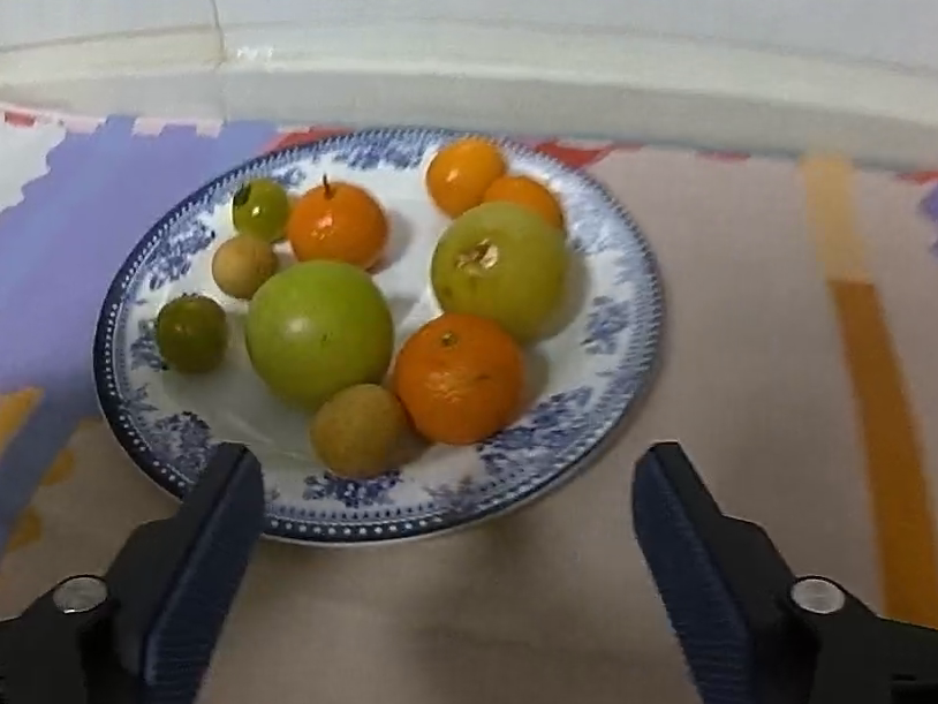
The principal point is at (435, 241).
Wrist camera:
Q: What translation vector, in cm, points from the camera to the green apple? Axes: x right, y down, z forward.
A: (-3.9, 2.3, 21.6)
